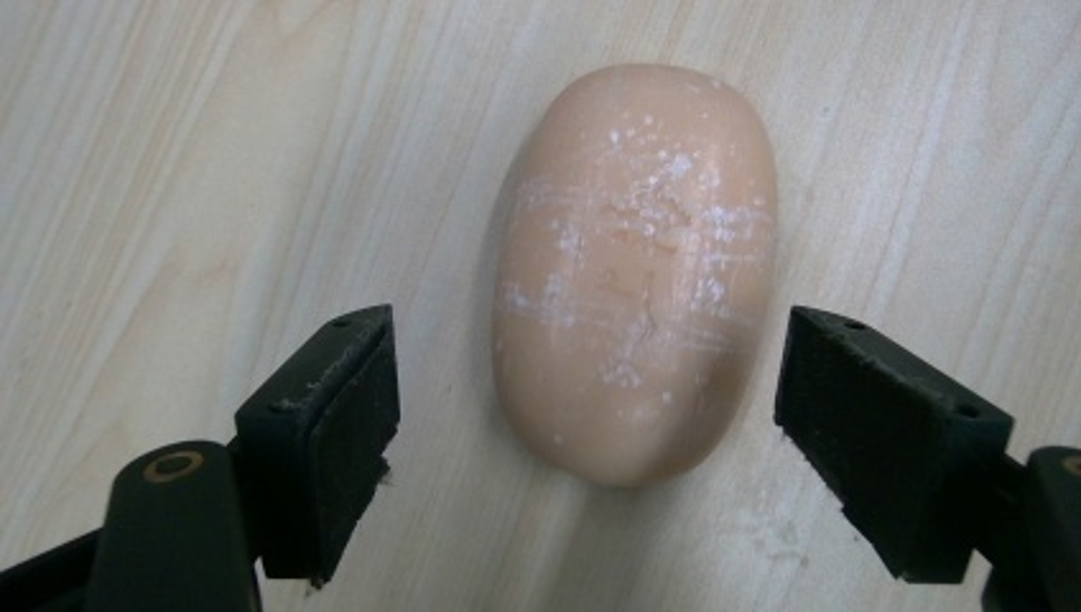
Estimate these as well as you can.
the soap_width ... 57 mm
the soap len ... 89 mm
